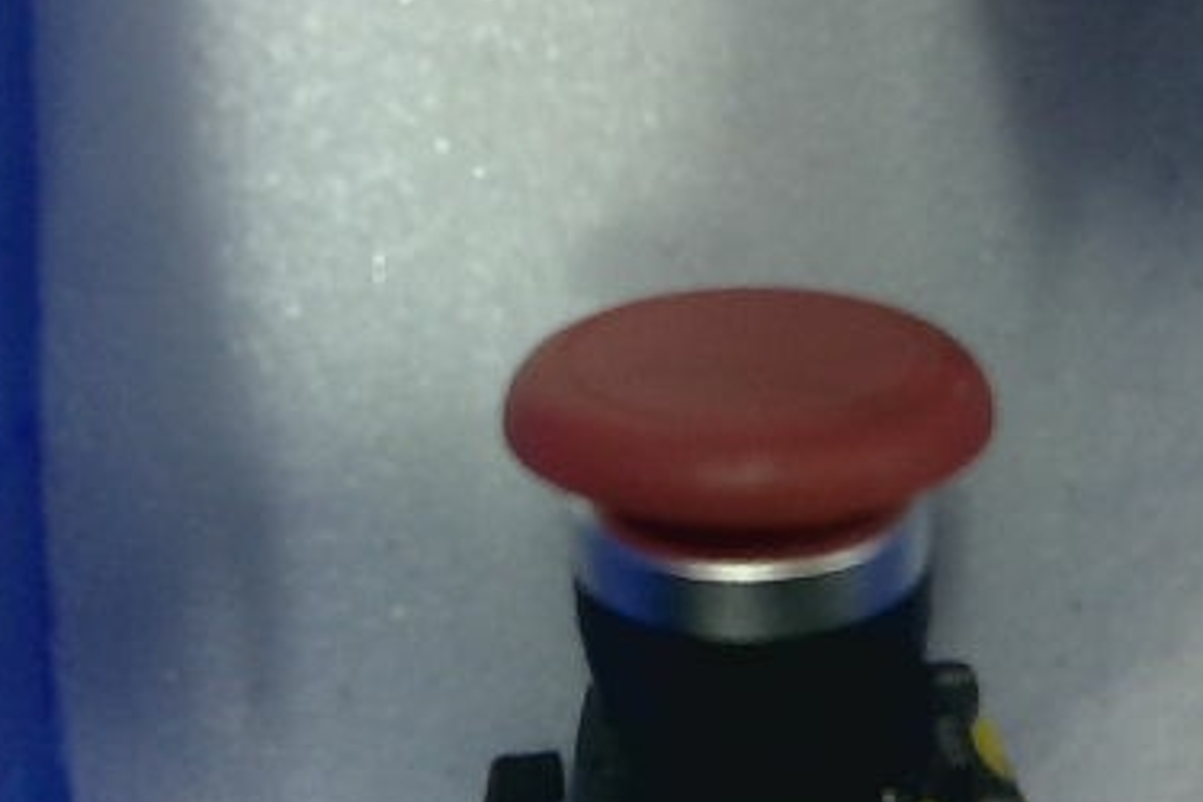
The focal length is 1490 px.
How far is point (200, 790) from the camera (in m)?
0.153
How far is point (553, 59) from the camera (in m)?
0.134
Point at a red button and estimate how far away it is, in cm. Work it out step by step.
Position in the image: (742, 412)
Endpoints: (505, 418), (989, 418)
Span in pixels = 989 - 505 = 484 px
True span ≈ 4.0 cm
Depth = focal length × true span / span in pixels = 1490 × 4.0 / 484 = 12.3 cm
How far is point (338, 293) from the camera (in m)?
0.139
